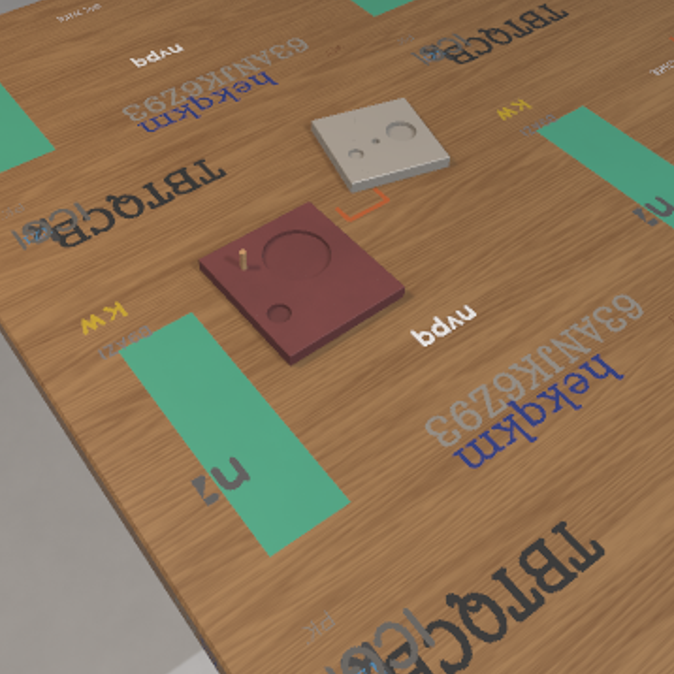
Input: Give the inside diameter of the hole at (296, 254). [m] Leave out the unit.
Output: 0.048
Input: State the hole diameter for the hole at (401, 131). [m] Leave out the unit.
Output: 0.025
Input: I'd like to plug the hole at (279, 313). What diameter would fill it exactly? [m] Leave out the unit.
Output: 0.016
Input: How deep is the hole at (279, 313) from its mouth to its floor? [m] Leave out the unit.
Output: 0.003
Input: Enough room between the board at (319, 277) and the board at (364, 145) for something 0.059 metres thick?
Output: Nope.
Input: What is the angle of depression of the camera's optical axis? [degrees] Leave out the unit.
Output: 52
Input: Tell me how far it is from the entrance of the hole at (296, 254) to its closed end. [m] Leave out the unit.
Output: 0.004
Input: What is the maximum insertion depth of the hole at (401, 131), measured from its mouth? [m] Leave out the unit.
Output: 0.004
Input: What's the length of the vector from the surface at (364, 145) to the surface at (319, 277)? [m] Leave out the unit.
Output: 0.144
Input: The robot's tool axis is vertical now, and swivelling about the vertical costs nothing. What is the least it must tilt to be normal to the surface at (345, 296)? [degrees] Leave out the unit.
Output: 0
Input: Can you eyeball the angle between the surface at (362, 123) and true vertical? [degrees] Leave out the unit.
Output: 90
